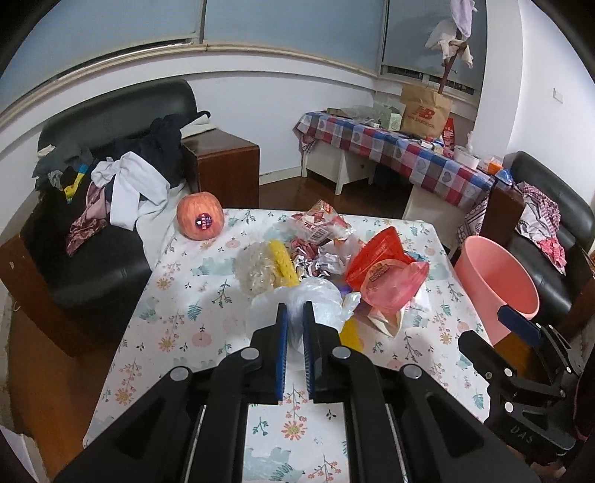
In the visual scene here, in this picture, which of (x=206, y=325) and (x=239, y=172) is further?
(x=239, y=172)

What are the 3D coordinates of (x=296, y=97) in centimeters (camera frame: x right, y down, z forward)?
(0.6, -106.8, 132.7)

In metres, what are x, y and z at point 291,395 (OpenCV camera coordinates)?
(-0.004, 0.143, 0.197)

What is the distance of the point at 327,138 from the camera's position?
4.585 ft

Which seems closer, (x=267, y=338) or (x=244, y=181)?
(x=267, y=338)

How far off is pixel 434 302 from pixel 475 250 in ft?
0.73

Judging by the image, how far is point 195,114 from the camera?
31.45 inches

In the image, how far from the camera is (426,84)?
50.28 inches

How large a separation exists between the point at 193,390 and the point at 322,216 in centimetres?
28.1

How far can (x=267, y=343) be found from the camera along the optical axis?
89 mm

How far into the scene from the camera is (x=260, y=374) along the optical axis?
0.236 ft

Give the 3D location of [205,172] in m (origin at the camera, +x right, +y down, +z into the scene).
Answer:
(-0.229, -0.202, 0.527)

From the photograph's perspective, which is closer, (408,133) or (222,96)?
(222,96)

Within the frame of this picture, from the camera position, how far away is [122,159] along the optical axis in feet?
1.68

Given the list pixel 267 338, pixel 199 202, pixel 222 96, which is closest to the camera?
pixel 267 338

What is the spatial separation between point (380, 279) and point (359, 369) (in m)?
0.21

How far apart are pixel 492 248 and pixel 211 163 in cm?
71.4

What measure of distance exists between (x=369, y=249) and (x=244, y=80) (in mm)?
1328

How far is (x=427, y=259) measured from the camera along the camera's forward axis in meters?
0.38

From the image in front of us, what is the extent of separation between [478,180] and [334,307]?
112.9 cm

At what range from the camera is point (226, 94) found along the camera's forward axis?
3.417 feet

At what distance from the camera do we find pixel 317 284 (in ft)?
0.47

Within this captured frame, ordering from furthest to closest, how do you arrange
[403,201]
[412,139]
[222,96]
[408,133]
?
[403,201]
[408,133]
[412,139]
[222,96]
